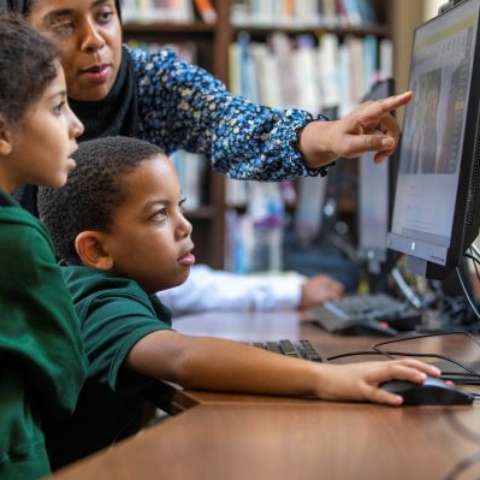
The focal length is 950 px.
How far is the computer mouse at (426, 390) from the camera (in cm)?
105.2
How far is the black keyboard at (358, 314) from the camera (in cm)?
194.2
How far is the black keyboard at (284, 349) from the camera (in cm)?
136.9
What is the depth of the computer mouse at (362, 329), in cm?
183.8
